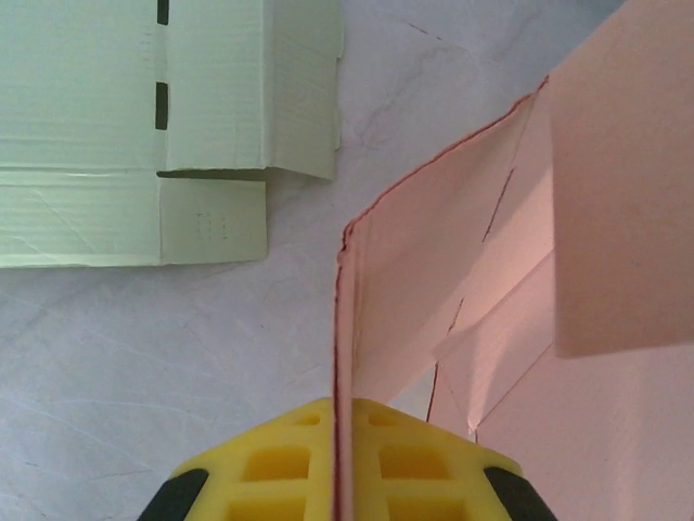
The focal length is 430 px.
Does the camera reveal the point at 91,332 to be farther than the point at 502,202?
No

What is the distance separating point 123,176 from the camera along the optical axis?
0.169 meters

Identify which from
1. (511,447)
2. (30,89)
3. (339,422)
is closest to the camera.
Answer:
(339,422)

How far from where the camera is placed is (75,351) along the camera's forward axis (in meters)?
0.180

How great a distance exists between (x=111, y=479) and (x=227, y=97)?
166 millimetres

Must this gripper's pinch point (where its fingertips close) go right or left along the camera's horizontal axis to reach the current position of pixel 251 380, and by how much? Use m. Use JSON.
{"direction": "left", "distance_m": 0.040}

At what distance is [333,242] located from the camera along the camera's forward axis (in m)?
0.198

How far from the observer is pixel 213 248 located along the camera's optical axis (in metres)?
0.185

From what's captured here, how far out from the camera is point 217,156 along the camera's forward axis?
0.171m

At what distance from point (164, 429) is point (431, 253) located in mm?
142

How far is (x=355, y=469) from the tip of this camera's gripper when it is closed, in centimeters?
3.0

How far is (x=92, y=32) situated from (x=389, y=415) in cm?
18.6

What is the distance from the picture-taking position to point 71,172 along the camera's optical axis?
167mm

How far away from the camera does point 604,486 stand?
0.204 m

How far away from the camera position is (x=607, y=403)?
20.9 cm

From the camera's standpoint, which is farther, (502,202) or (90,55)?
(502,202)

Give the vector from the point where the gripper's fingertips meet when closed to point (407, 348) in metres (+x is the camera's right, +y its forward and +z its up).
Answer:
(0.030, 0.106, -0.005)

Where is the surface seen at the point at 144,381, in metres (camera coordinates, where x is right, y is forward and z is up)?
(-0.084, 0.182, -0.051)

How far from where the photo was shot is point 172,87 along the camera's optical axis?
171 millimetres

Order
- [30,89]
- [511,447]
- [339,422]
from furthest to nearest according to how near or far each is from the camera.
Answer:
[511,447]
[30,89]
[339,422]

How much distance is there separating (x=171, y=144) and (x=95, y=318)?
0.081m

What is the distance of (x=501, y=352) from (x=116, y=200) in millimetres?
185

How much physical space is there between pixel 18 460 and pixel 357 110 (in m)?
0.211

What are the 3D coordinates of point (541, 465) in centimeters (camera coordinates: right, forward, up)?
(9.6, 20.2, -9.8)

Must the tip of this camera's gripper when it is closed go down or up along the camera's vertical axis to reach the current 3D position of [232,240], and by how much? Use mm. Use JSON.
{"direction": "up", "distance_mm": 45}

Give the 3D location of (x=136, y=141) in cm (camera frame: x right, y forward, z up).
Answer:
(-8.2, 16.9, 4.8)

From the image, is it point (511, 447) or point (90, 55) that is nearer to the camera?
point (90, 55)
